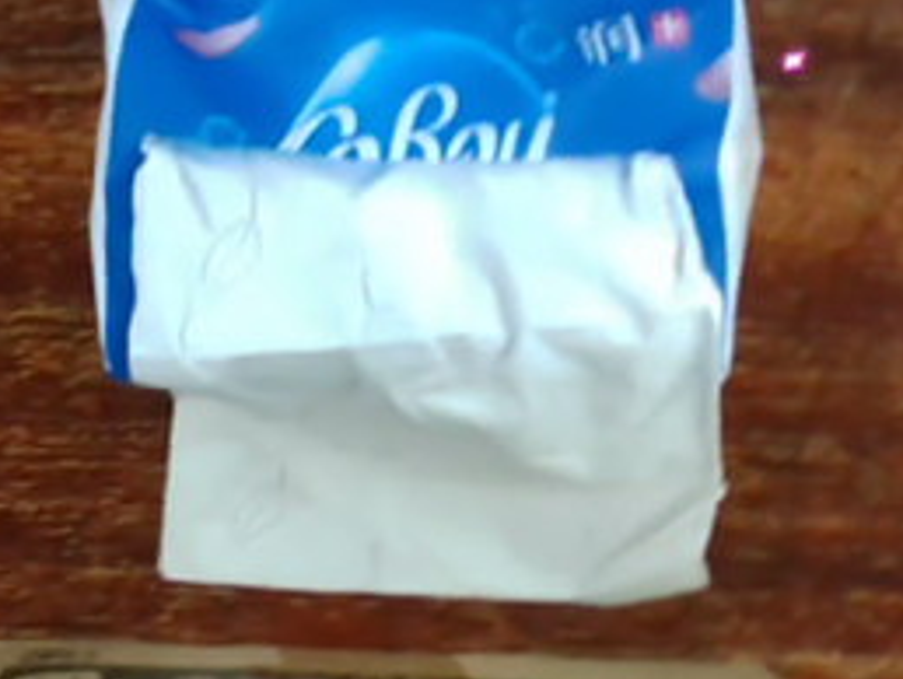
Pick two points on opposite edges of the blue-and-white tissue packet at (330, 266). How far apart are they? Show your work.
True size ≈ 14.2 cm
Edge pixels: (97, 256), (734, 285)
Size in the image = √((734 − 97)² + (285 − 256)²) = 638 px
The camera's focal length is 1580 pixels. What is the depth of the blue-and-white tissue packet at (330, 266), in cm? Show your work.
Distance from the camera = focal length × true size / size in the image = 1580 × 14.2 / 638 = 35.2 cm
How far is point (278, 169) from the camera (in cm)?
35.0
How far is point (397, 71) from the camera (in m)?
0.346
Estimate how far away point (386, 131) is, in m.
0.346
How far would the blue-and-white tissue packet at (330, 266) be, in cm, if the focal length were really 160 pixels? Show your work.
Distance from the camera = focal length × true size / size in the image = 160 × 14.2 / 638 = 3.6 cm
